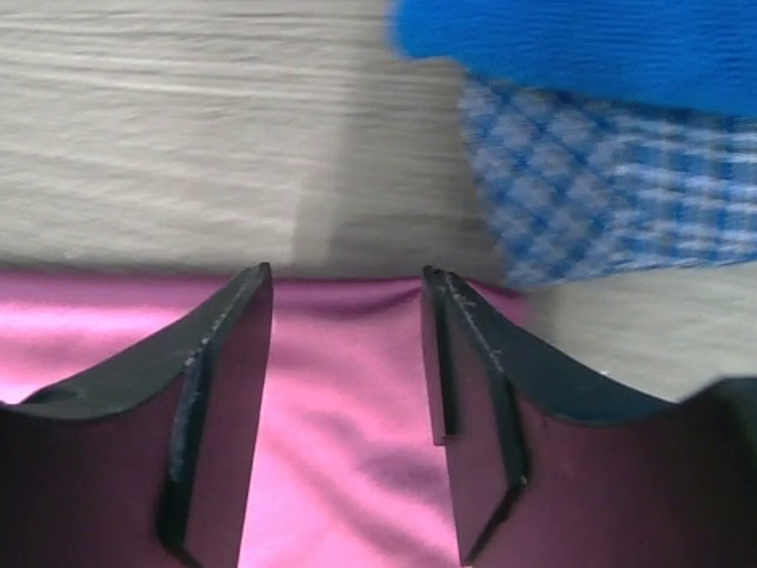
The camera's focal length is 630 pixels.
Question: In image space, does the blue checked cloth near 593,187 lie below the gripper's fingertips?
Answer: No.

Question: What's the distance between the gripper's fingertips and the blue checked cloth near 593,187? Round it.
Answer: 0.06 meters.

